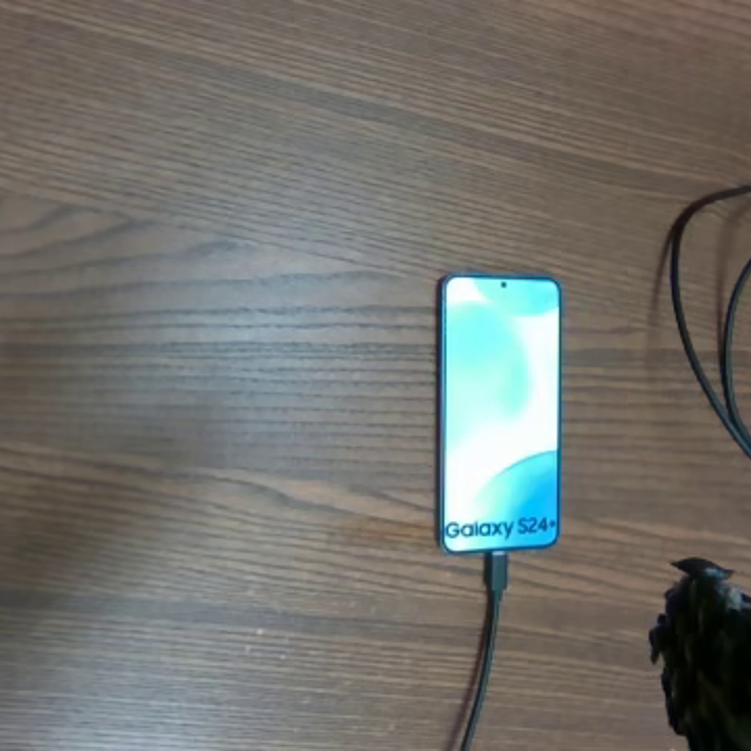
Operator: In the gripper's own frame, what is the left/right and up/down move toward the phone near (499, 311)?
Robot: Shift 11.6 centimeters to the right and 6.5 centimeters down.
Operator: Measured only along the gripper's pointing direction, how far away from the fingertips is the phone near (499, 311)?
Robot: 29.4 centimeters from the fingertips.
